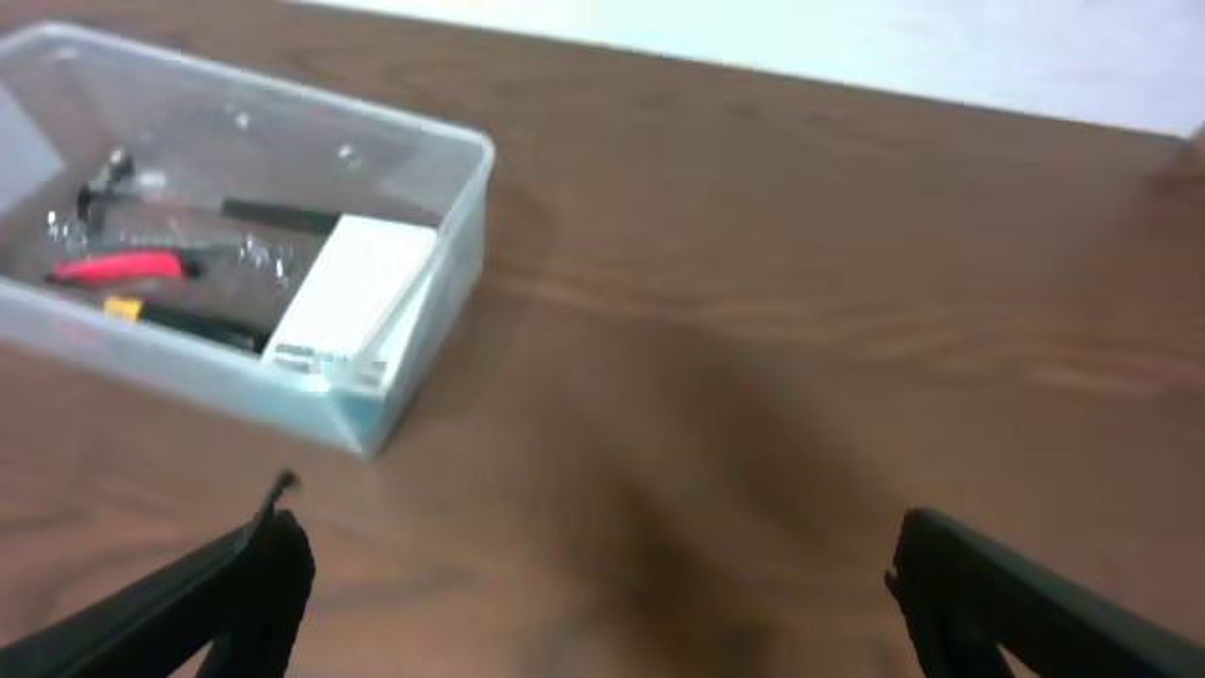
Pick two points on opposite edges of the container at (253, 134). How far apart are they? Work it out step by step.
Physical span ≈ 19.4 cm
Edges: (178, 395), (260, 76)
Apparent span = √((260 − 178)² + (395 − 76)²) = 329 px
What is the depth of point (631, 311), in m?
0.412
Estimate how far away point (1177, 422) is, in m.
0.394
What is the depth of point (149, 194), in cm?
43.9
